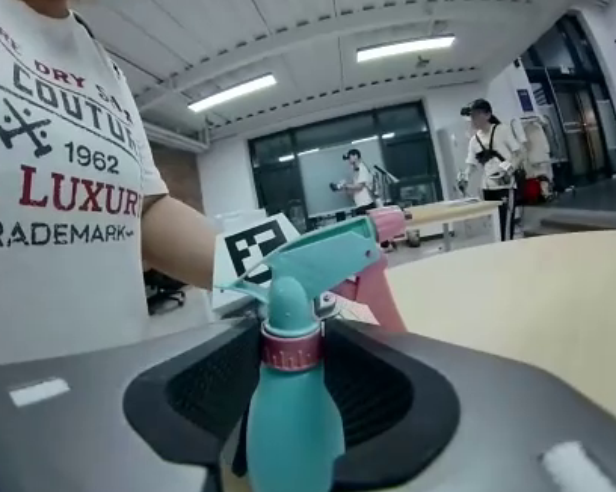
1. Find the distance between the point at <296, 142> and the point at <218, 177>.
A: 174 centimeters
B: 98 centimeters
A
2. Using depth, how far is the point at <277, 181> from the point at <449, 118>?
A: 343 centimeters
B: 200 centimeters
A
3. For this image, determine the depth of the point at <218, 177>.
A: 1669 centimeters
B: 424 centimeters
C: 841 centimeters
B
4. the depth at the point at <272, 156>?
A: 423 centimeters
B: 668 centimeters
A
